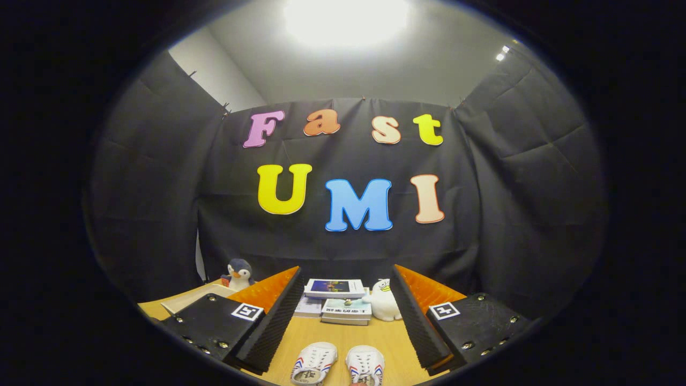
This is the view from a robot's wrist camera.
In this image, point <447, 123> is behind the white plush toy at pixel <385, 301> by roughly 21 inches.
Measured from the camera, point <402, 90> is 84 inches away.
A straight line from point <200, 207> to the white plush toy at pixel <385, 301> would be 53 inches long.
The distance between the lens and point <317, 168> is 40 inches.
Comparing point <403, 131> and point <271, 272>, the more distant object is point <403, 131>.
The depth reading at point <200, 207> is 38 inches.
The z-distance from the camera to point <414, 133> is 42 inches.
